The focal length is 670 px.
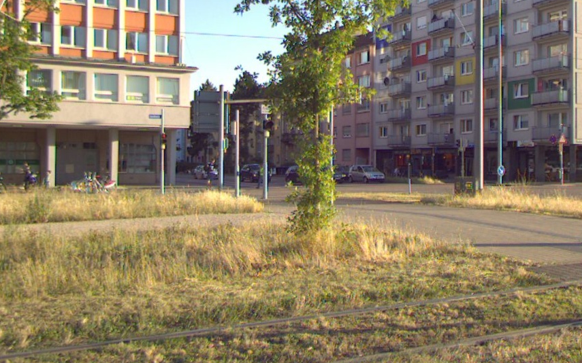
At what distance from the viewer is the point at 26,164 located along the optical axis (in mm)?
44087

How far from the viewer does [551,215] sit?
15110 mm

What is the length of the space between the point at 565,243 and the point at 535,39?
50.2 meters

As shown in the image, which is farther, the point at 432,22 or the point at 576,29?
the point at 432,22

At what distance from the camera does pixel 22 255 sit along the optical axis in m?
10.1

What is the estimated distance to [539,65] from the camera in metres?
54.8

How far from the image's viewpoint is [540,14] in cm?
5621

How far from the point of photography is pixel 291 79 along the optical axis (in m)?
10.1

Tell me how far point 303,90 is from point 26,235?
4.81 metres

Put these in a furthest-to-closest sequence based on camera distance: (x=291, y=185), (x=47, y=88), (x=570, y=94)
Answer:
(x=570, y=94)
(x=47, y=88)
(x=291, y=185)

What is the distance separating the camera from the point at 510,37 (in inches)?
2320

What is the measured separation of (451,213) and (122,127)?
135 ft

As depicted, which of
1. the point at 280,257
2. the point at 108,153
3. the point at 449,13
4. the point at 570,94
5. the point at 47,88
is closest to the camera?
the point at 280,257

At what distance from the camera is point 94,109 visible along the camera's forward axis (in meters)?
45.5

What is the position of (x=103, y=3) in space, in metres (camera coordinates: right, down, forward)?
(-12.59, -11.58, 45.88)

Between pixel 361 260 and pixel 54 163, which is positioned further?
pixel 54 163

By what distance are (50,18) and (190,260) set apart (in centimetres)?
3942

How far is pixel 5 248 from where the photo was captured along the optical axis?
440 inches

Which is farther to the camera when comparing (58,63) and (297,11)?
(58,63)

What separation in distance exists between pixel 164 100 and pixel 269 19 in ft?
127

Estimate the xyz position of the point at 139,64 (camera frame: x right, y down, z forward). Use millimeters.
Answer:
(-10360, -7717, 46620)

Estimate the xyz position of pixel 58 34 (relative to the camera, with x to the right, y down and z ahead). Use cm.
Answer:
(-1671, -1029, 4947)

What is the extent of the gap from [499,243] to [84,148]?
45.3 meters
